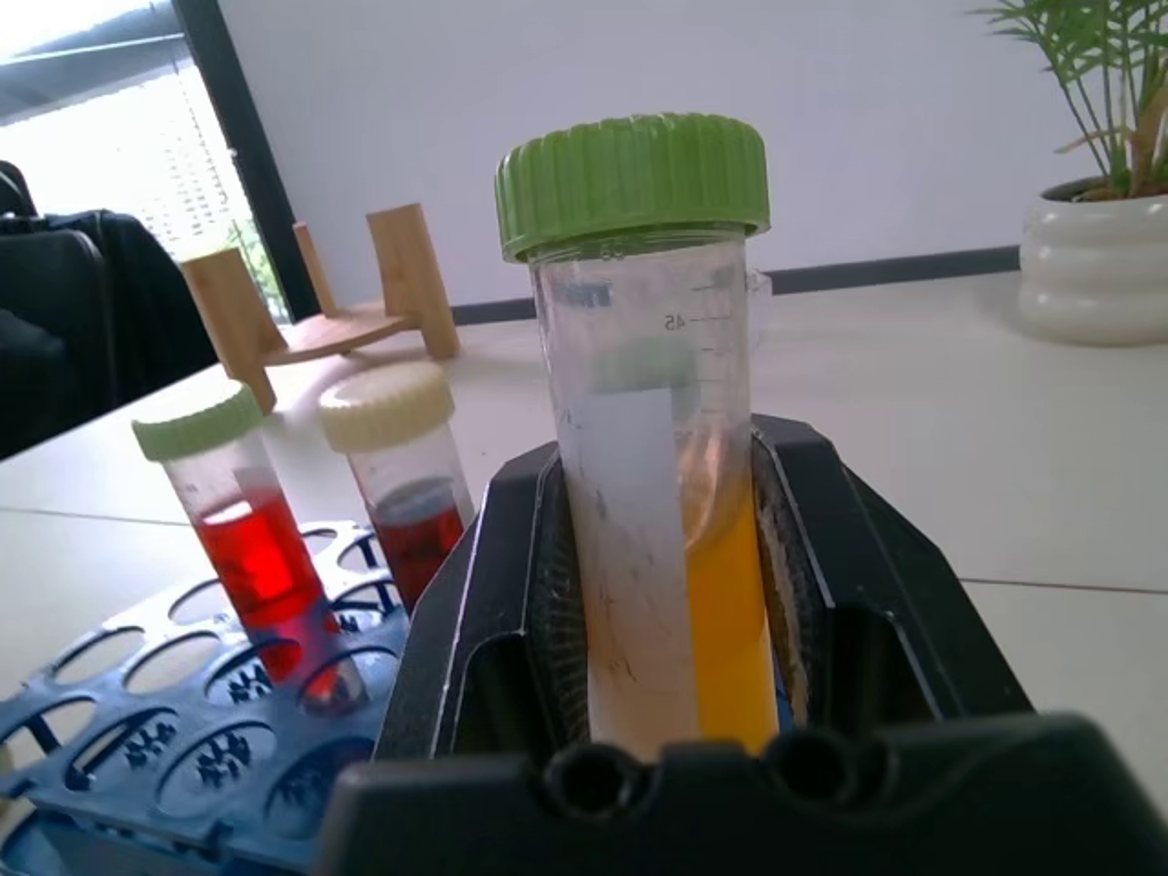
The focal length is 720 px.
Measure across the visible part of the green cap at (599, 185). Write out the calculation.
Physical size ≈ 3.0 cm
Opposite edges: (497, 197), (763, 166)
Size in pixels = sqrt((763 - 497)^2 + (197 - 166)^2) = 268 px
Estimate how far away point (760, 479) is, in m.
0.09
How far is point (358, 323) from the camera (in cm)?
66.7
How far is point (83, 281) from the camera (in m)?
0.91
